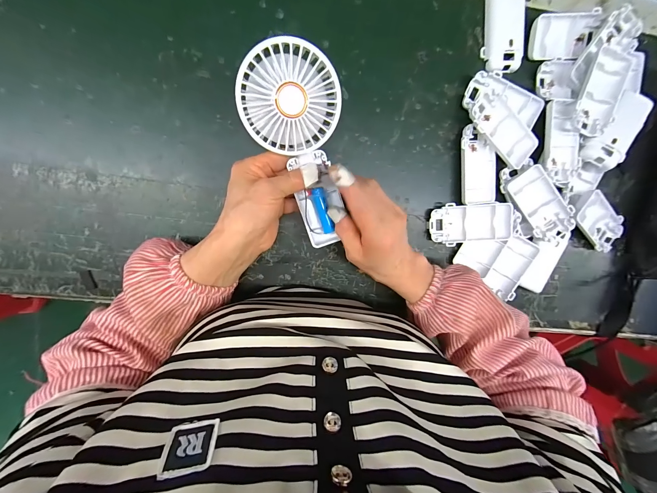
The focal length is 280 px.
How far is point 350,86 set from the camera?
0.318m

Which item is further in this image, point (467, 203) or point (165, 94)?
point (467, 203)

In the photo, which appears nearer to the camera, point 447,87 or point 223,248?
point 223,248

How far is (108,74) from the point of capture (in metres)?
0.292

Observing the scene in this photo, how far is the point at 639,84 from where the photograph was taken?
0.352 meters

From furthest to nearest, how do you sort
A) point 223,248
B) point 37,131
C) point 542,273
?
1. point 542,273
2. point 37,131
3. point 223,248

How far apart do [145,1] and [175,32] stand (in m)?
0.038

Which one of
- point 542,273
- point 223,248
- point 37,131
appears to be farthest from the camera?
point 542,273

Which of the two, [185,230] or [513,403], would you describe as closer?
[513,403]

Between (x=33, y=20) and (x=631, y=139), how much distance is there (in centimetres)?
65.9

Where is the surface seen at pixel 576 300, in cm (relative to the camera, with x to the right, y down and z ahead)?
(35.8, 7.8, 40.2)

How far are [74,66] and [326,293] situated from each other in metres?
0.365

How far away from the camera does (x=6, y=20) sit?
277 mm

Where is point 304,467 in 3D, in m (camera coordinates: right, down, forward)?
(-0.014, 0.127, 0.160)

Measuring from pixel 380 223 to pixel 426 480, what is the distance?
0.176 meters

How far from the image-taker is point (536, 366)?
0.278 metres

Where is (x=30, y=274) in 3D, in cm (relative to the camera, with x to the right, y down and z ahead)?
(-33.9, 3.2, 31.6)

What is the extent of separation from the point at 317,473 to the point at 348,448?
0.024 metres

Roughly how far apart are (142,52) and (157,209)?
0.163 metres

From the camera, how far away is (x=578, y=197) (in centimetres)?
36.3

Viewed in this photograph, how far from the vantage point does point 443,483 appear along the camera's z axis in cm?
16.2

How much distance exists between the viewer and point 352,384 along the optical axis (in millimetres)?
203

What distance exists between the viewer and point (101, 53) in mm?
288
